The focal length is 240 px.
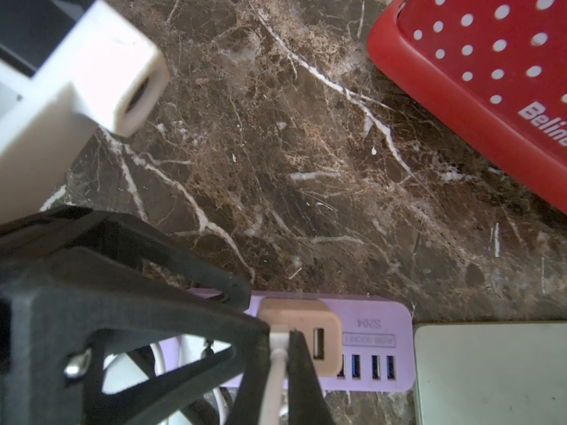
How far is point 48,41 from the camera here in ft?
0.214

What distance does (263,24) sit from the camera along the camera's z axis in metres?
0.230

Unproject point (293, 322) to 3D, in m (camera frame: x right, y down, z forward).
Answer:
(0.004, 0.047, 0.108)

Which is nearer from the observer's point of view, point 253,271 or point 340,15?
point 253,271

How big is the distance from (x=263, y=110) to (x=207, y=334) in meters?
0.179

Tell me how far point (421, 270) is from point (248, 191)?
0.151m

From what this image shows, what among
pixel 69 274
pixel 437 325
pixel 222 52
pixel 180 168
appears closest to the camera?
pixel 69 274

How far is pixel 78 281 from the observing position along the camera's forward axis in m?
0.063

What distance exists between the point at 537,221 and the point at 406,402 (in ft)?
0.572

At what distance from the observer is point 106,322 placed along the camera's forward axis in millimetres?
66

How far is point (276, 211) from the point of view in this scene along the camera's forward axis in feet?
0.644

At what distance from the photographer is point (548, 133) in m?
0.161

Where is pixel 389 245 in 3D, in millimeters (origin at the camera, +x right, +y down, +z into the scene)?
(86, 25, 194)

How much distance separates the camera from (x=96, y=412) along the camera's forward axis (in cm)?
7.7

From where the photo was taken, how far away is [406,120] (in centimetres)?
21.6

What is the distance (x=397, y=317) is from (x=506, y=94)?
15.5 centimetres

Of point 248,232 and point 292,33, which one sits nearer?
point 248,232

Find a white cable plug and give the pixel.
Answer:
[278,333]

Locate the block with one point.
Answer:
(300, 331)
